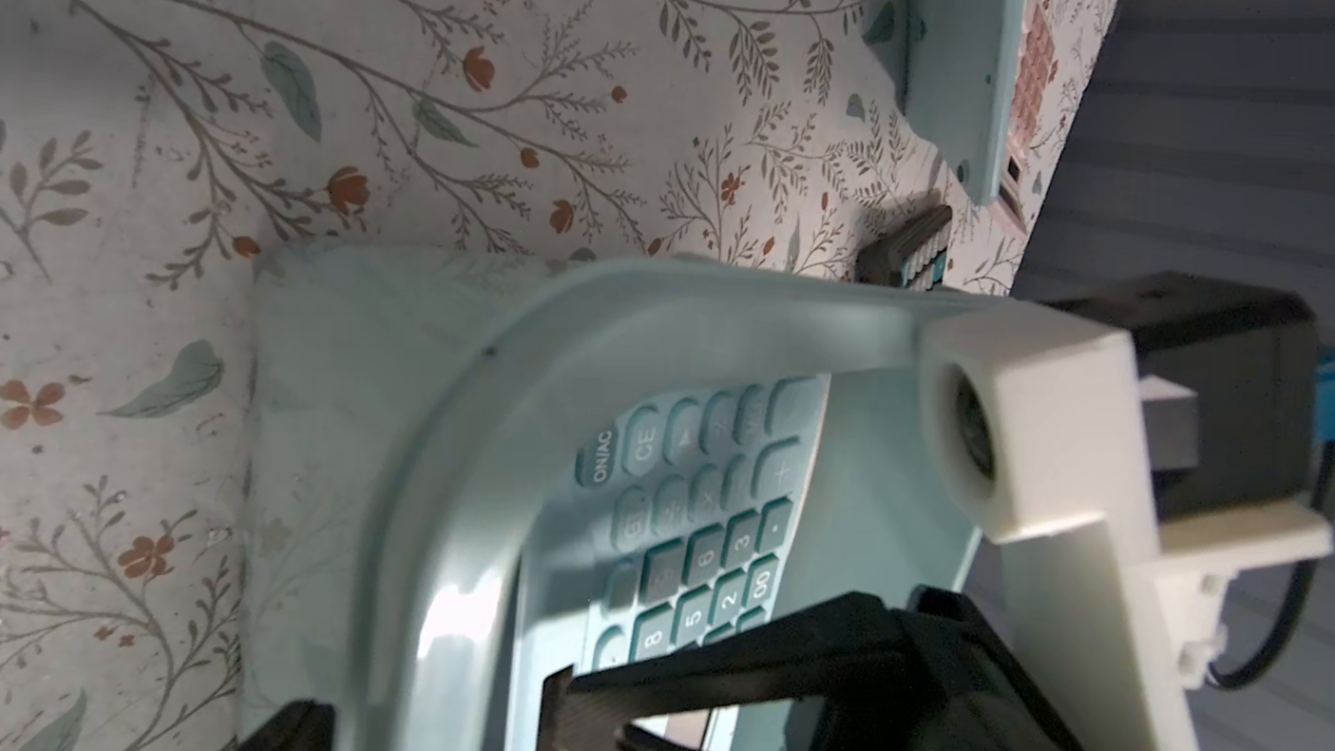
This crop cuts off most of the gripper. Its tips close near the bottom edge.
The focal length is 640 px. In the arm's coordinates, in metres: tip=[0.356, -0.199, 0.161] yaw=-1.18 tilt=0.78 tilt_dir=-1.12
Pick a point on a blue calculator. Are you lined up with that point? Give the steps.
Blue calculator: at (656, 549)
Where the gripper would land, going straight down: (288, 398)
Error right in the image ≈ 0.062 m
Error up in the image ≈ -0.035 m
Image right, in the arm's axes = (cos(yaw), sin(yaw)) = (cos(-1.18), sin(-1.18)) = (0.381, -0.925)
Image up, in the arm's axes = (-sin(yaw), cos(yaw)) = (0.925, 0.381)
Move = error right * image right + error up * image up = 0.062 * (0.381, -0.925) + (-0.035) * (0.925, 0.381) = (-0.009, -0.071) m
Goal = tip + move = (0.356, -0.199) + (-0.009, -0.071) = (0.347, -0.270) m
Length of the move = sqrt((-0.009)^2 + (-0.071)^2) = 0.072 m
Lined up (within 0.02 m)? 0.072 >= 0.02, so no
